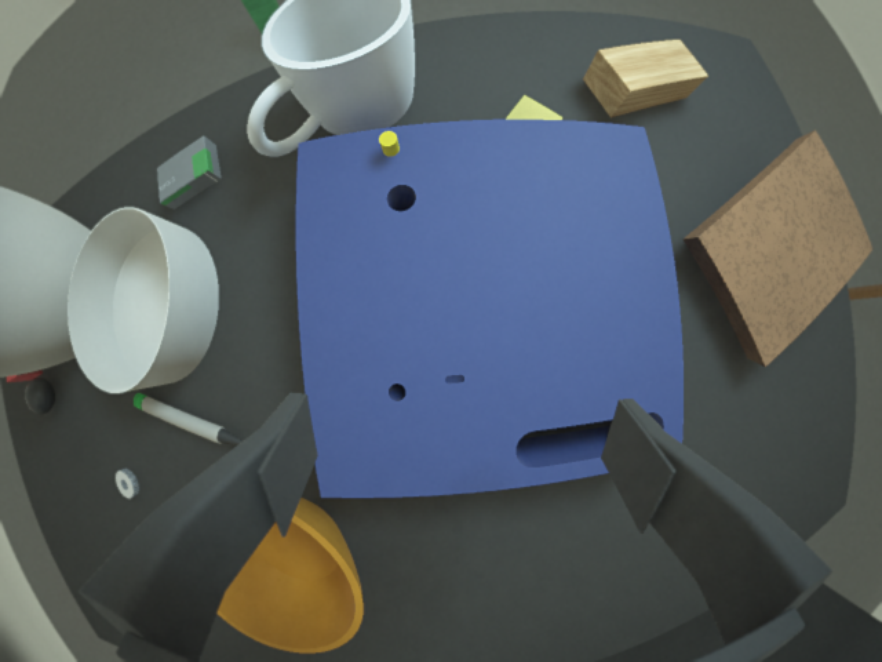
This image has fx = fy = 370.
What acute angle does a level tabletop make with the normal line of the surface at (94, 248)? About 1 degree
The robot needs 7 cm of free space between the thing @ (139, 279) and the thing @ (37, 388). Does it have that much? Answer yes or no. Yes
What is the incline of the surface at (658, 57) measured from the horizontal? About 0 degrees
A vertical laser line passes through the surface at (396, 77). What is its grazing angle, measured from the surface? About 2 degrees
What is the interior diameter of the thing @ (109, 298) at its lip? About 13 cm
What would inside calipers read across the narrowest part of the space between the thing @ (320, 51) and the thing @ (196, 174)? About 6 cm
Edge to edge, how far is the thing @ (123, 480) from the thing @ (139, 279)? About 10 cm
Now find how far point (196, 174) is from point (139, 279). About 10 cm
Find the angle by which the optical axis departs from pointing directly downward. About 1 degree
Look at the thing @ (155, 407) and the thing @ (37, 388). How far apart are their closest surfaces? About 16 cm
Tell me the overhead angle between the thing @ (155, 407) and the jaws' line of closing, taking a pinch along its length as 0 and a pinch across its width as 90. About 10 degrees
